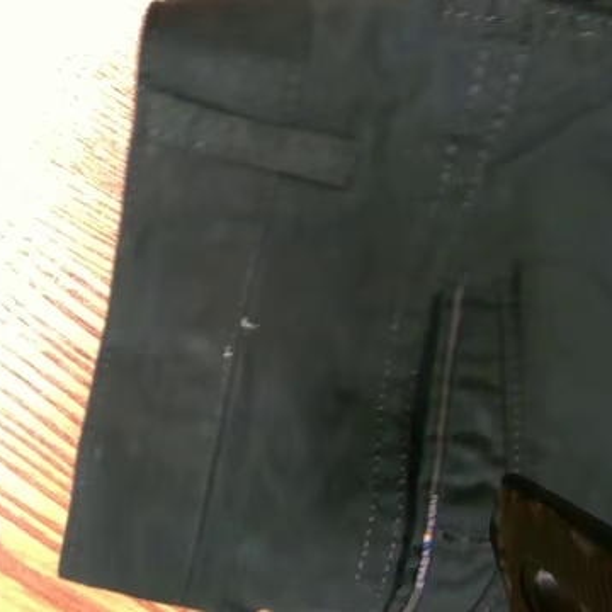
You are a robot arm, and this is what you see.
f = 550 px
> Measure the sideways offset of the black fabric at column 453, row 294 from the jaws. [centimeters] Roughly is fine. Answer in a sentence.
In the left-right direction, the black fabric at column 453, row 294 is displaced from the claw by 7 cm right.
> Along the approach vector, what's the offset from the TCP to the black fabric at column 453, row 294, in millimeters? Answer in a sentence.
Along the tool axis, the black fabric at column 453, row 294 sits beyond the tool tip by 91 mm.
